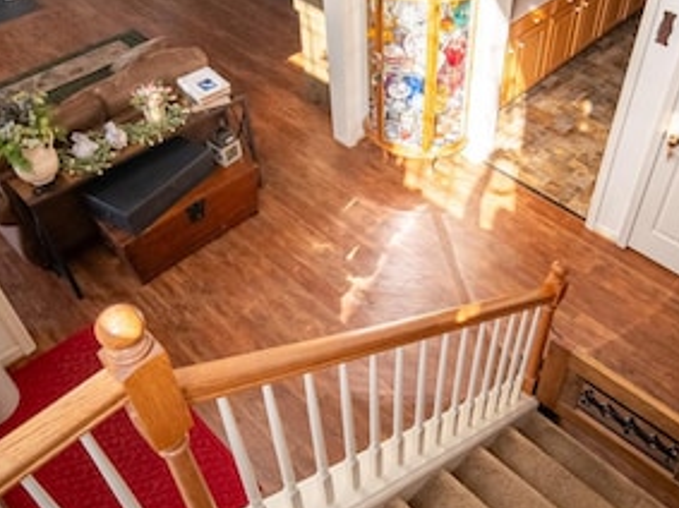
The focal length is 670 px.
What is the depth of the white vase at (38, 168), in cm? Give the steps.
Edges: (11, 166), (60, 166)
Physical span ≈ 28.4 cm
Apparent span = 60 - 11 = 49 px
Depth = focal length * physical span / apparent span = 670 * 28.4 / 49 = 388.3 cm
